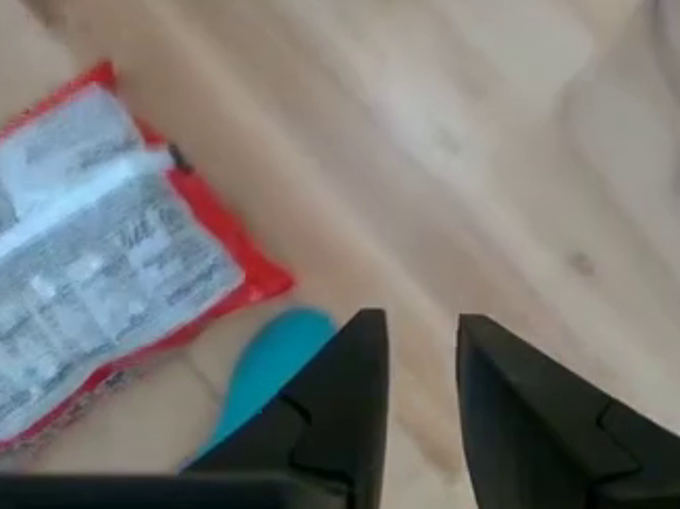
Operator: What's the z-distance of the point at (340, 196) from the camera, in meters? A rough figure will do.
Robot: 0.28
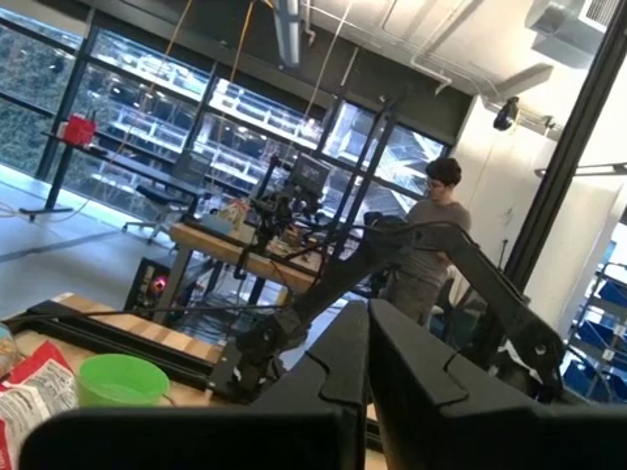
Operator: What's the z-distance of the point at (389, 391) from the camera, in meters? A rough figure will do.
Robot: 0.08
